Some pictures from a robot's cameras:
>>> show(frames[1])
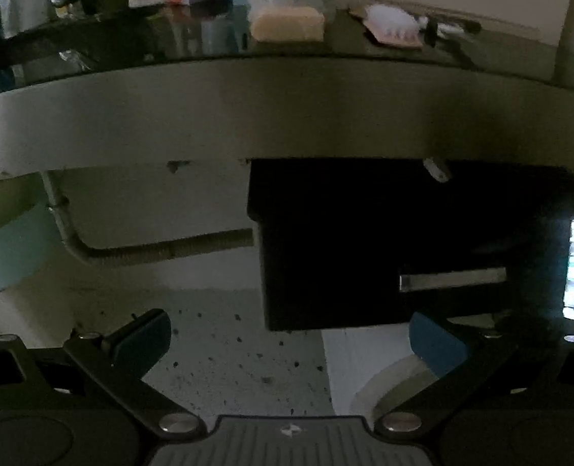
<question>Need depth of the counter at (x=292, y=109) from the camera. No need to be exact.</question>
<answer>About 23 centimeters from the camera.</answer>
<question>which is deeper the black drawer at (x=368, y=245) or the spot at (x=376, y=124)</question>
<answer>That's the black drawer at (x=368, y=245).</answer>
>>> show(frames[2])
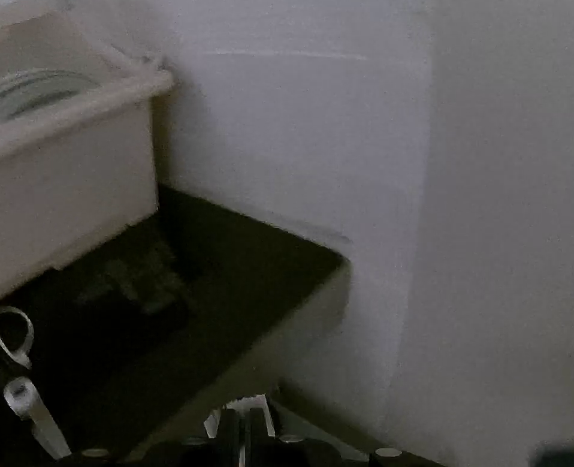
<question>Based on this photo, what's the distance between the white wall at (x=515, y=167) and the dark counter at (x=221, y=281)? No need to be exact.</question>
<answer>Roughly 25 centimeters in a straight line.</answer>
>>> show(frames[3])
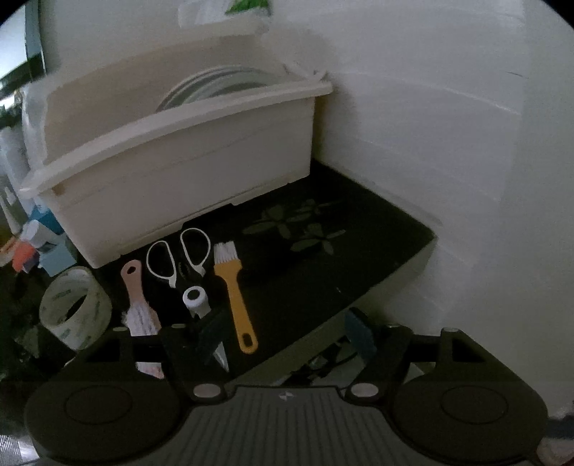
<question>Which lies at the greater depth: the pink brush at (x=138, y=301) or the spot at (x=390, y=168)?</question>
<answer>The spot at (x=390, y=168) is more distant.</answer>
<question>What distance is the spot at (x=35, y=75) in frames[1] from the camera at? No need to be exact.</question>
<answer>Roughly 22 centimeters from the viewpoint.</answer>
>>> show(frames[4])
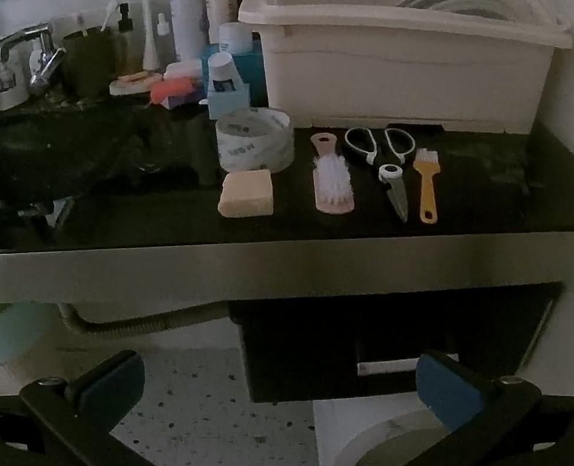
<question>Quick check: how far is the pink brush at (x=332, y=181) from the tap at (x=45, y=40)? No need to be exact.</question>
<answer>Roughly 62 centimeters in a straight line.</answer>
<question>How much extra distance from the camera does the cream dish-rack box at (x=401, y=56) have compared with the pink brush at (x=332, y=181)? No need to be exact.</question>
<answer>7 centimeters.</answer>
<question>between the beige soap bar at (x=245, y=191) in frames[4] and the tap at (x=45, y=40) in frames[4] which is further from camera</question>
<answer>It would be the tap.</answer>
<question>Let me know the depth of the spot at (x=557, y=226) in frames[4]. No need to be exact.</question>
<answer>39 centimeters from the camera.</answer>
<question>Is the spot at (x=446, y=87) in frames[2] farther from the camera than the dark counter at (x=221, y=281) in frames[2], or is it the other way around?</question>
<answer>the dark counter at (x=221, y=281) in frames[2]</answer>
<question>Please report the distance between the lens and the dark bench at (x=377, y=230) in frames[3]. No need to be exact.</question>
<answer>It's roughly 33 centimeters from the lens.</answer>
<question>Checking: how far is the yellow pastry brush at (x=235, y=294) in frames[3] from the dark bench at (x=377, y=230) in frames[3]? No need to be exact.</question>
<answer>I'd say 19 centimeters.</answer>
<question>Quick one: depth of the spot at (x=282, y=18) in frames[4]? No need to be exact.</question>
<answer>That's 44 centimeters.</answer>
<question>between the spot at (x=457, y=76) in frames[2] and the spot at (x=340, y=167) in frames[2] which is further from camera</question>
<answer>That's the spot at (x=340, y=167) in frames[2].</answer>
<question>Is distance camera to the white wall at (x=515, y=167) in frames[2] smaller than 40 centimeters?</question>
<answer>yes</answer>
